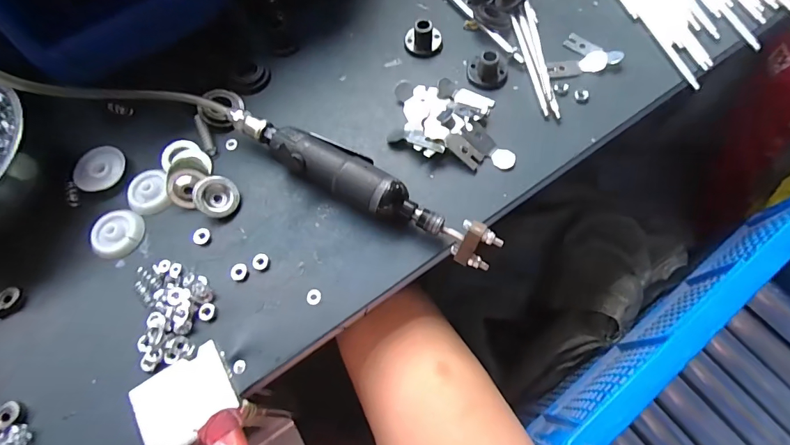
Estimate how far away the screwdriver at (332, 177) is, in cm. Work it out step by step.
Edges: (230, 109), (462, 239)
True size parallel to the image plane ≈ 25.1 cm
Size in pixels = sqrt((462 - 230)^2 + (239 - 109)^2) = 266 px
Focal length ≈ 400 px
Distance from the camera = focal length * true size / size in pixels = 400 * 25.1 / 266 = 37.7 cm
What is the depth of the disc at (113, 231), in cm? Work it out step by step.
Edges: (89, 234), (144, 233)
True size parallel to the image plane ≈ 5.2 cm
Size in pixels = sqrt((144 - 89)^2 + (234 - 233)^2) = 55 px
Distance from the camera = focal length * true size / size in pixels = 400 * 5.2 / 55 = 37.8 cm
